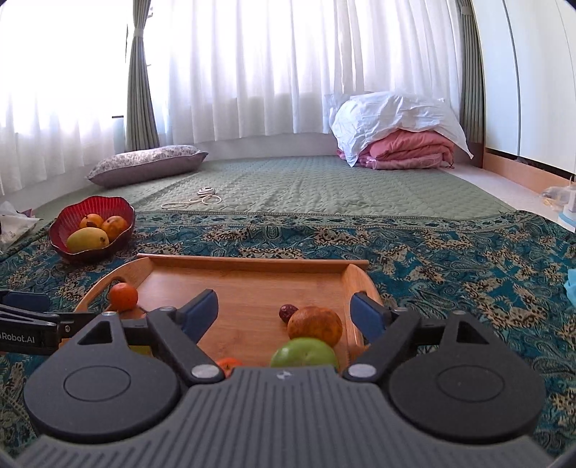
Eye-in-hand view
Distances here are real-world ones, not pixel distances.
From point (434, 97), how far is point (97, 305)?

The straight-line distance between point (434, 97) and point (97, 305) is 186.7 cm.

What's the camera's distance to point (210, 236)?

The camera sees point (210, 236) at a depth of 52.9 cm.

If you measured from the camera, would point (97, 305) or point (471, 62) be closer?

Of point (97, 305) and point (471, 62), the lower depth value goes to point (97, 305).

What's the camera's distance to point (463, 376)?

From the viewpoint of this photo, point (463, 376) is 4.7 cm away.

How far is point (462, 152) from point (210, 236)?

A straight line from point (462, 152) to point (210, 236) would be 152.5 cm long.

